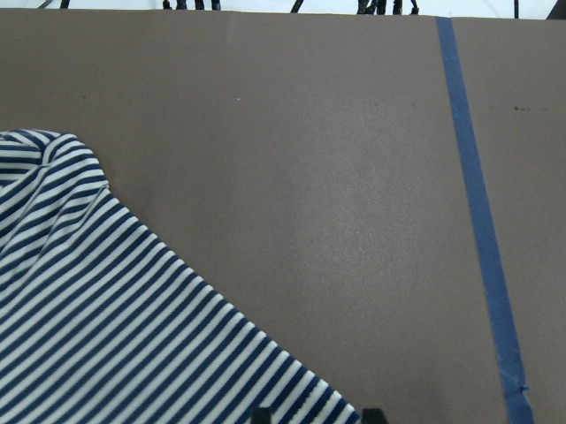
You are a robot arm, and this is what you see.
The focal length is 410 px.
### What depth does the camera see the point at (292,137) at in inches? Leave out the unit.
8.8

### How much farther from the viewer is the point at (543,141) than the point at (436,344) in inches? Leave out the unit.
2.0

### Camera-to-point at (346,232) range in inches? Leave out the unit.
7.7

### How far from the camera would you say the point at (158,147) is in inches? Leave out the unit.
8.7

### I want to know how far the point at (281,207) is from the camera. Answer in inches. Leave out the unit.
8.0

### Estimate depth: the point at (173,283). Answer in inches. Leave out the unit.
7.2

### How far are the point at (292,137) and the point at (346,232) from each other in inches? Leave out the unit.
2.5

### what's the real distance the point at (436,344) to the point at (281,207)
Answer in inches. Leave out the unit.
3.7

